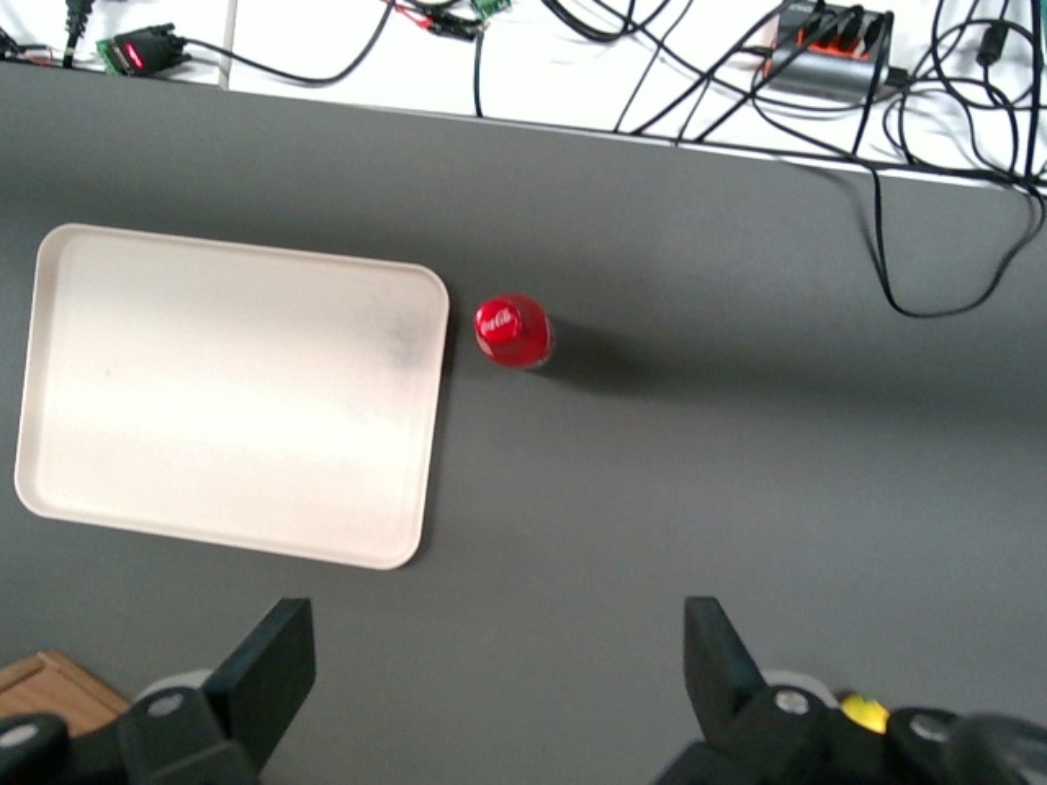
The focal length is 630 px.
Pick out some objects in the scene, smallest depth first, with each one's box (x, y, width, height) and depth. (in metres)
1. gray electronic device: [764, 2, 139, 101], 0.503 m
2. black cable connector: [885, 67, 28, 23], 0.516 m
3. black cable connector: [977, 21, 32, 46], 0.517 m
4. black cable connector: [425, 20, 58, 23], 0.551 m
5. black cable connector: [97, 23, 94, 54], 0.551 m
6. brown wooden block: [0, 651, 128, 85], 0.553 m
7. white rectangular tray: [15, 224, 433, 345], 0.564 m

